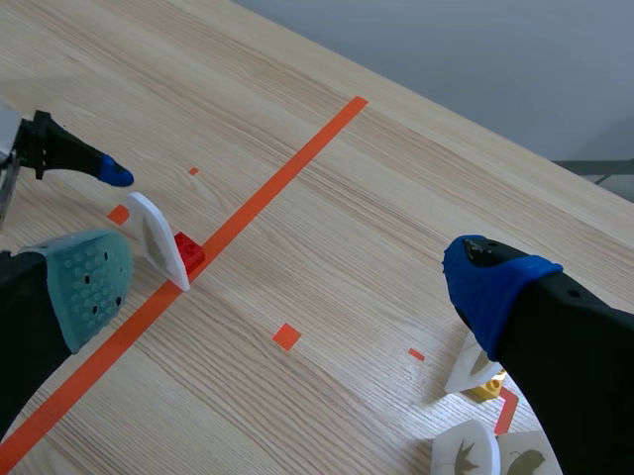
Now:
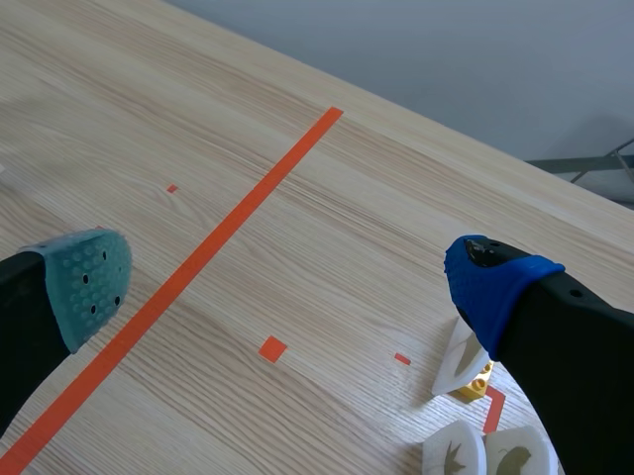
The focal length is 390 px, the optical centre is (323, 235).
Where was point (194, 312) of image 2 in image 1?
[211, 295]
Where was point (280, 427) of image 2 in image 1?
[291, 414]
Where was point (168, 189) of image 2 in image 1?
[190, 171]
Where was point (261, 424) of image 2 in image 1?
[272, 409]
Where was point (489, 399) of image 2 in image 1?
[502, 400]
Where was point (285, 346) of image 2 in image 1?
[300, 335]
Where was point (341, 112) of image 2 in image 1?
[365, 102]
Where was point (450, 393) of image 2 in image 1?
[463, 392]
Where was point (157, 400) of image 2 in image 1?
[171, 379]
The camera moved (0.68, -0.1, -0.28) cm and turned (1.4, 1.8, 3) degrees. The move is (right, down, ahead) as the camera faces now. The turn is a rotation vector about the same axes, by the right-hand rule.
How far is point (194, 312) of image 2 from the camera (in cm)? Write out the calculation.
In image 1: (211, 295)
Lens distortion: small
With the camera's turn undone = (211, 295) rotated by (-1.4, -1.8, -3) degrees = (201, 312)
Parallax in x = 201 - 194 = 7 px, too small to triangulate
Estimated depth ~ 36.3 cm
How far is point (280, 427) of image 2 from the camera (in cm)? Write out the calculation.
In image 1: (291, 414)
Lens distortion: small
With the camera's turn undone = (291, 414) rotated by (-1.4, -1.8, -3) degrees = (288, 428)
Parallax in x = 288 - 280 = 8 px, too small to triangulate
Estimated depth ~ 32.0 cm
